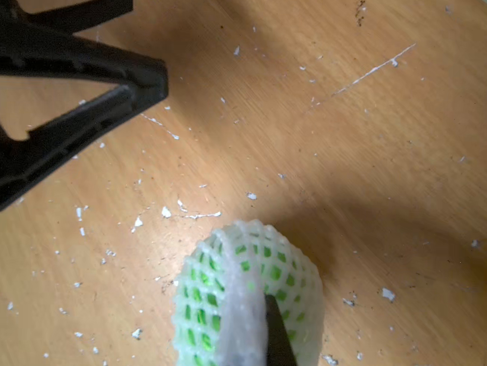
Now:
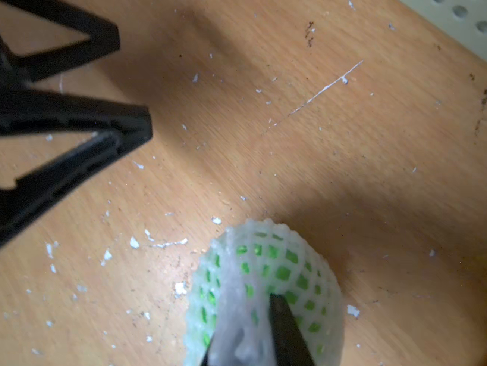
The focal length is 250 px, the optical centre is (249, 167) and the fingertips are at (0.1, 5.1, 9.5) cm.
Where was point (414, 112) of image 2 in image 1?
[466, 100]
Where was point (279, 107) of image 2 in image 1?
[323, 86]
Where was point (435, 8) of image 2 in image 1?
out of view
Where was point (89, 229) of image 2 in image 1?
[120, 195]
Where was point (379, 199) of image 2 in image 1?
[423, 187]
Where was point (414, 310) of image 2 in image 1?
[451, 299]
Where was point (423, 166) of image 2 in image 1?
[471, 155]
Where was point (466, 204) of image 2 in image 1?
out of view
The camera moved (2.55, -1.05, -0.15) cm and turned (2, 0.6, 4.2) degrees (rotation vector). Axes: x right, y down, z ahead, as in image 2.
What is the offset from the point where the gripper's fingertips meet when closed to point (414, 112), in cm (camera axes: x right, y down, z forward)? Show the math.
Match in image 1: (466, 100)
Lens distortion: small
Corrected for the turn = (466, 100) rotated by (-2, -0.6, -4.2) degrees = (454, 95)
Disparity in x = 454 - 414 = 40 px
Pixels from centre = 454 - 249 = 205 px
Depth = (focal length * move right - pixels from centre * move ahead) / disparity = (250 * 2.55 - 205 * (-0.15)) / 40 = (637.5 - (-30.75)) / 40 = 668.25 / 40 = 16.7 cm
Right of the camera: about 11.0 cm
Down from the camera: about -3.4 cm
From the fingertips = (right, down, depth) - fingertips = (11.0, -3.4, 16.7) - (0.1, 5.1, 9.5) = (10.9, -8.5, 7.2) cm
Between the fingers? no
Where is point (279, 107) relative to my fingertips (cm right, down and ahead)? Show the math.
Match in image 1: (323, 86)
Lens distortion: small
Corrected for the turn = (323, 86) rotated by (-2, -0.6, -4.2) degrees = (314, 91)
Disparity in x = 314 - 279 = 35 px
Pixels from centre = 314 - 249 = 65 px
Depth = (focal length * move right - pixels from centre * move ahead) / disparity = (250 * 2.55 - 65 * (-0.15)) / 35 = (637.5 - (-9.75)) / 35 = 647.25 / 35 = 18.5 cm
Right of the camera: about 2.2 cm
Down from the camera: about -4.1 cm
From the fingertips = (right, down, depth) - fingertips = (2.2, -4.1, 18.5) - (0.1, 5.1, 9.5) = (2.1, -9.2, 9.0) cm
Between the fingers? no
